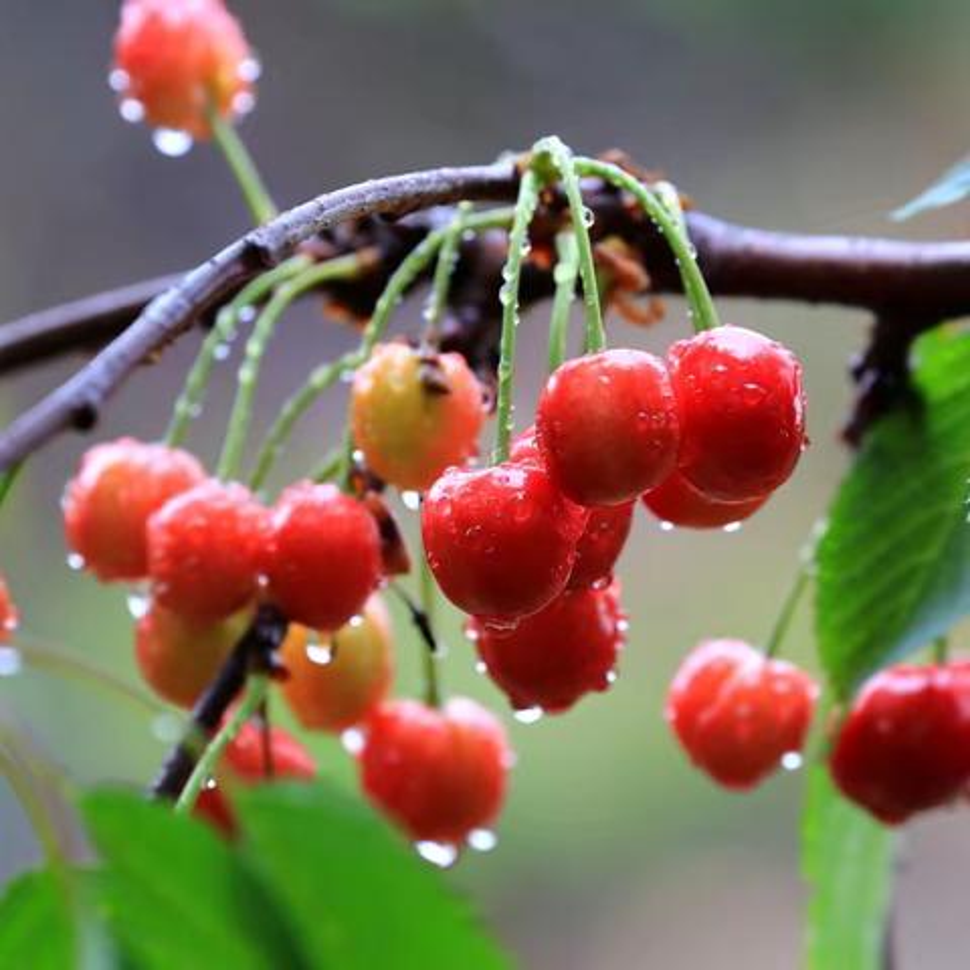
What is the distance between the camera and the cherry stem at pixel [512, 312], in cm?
32.9
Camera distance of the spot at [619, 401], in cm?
31.8
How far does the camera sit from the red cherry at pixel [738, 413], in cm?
32.5
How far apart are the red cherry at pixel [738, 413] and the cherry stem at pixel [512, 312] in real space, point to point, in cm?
2.9
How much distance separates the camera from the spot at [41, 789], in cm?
28.9
